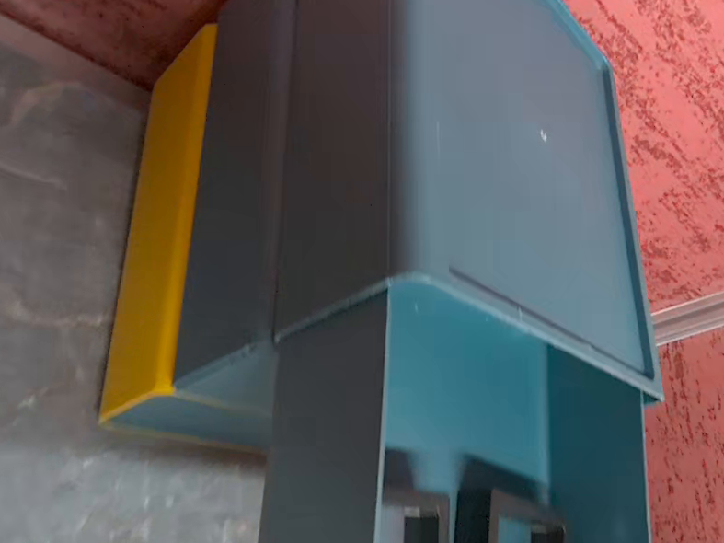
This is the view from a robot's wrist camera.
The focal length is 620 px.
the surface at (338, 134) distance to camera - 23.8 cm
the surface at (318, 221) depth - 23.0 cm
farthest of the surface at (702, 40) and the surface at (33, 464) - the surface at (702, 40)
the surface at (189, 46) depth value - 38.8 cm
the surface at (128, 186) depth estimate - 39.6 cm
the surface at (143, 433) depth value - 34.5 cm
